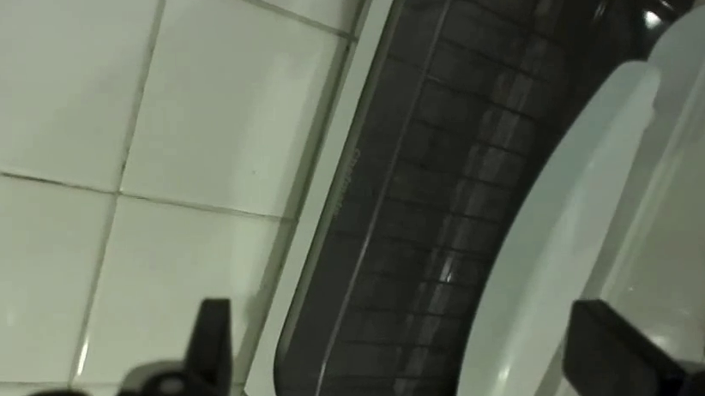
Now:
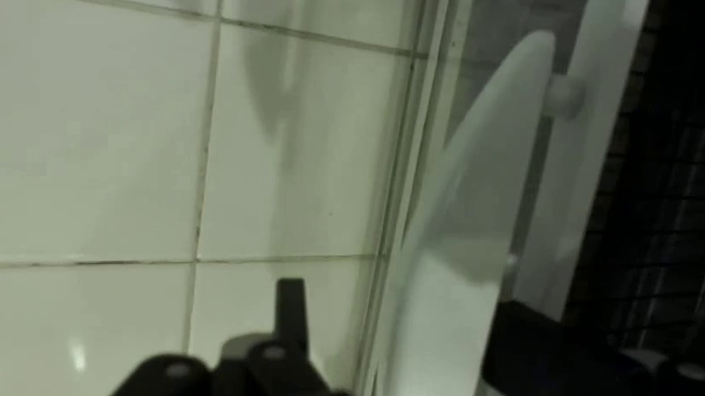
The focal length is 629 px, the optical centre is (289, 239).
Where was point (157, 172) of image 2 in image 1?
[92, 101]
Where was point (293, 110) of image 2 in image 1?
[230, 68]
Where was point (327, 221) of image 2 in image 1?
[249, 179]
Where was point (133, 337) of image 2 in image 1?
[48, 255]
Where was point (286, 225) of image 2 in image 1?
[209, 176]
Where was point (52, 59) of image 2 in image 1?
out of view
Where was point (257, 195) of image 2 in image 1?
[186, 142]
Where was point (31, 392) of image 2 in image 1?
out of view
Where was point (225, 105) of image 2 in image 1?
[165, 51]
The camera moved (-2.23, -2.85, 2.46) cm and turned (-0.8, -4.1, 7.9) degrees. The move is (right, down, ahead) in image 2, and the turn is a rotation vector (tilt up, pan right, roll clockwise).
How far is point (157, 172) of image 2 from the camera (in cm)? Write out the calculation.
Same point in image 1: (92, 101)
Lens distortion: small
Corrected for the turn = (92, 101) rotated by (0.8, 4.1, -7.9) degrees = (123, 120)
Shift in y = 120 - 172 = -52 px
Pixels from centre = 120 - 239 = -119 px
Depth = (focal length * move down - pixels from centre * move ahead) / shift = (629 * (-2.85) - (-119) * 2.46) / (-52) = (-1792.65 - (-292.74)) / (-52) = -1499.91 / (-52) = 28.8 cm
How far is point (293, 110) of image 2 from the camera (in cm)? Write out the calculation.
Same point in image 1: (230, 68)
Lens distortion: small
Corrected for the turn = (230, 68) rotated by (0.8, 4.1, -7.9) degrees = (251, 66)
Shift in y = 66 - 110 = -44 px
Pixels from centre = 66 - 239 = -173 px
Depth = (focal length * move down - pixels from centre * move ahead) / shift = (629 * (-2.85) - (-173) * 2.46) / (-44) = (-1792.65 - (-425.58)) / (-44) = -1367.07 / (-44) = 31.1 cm
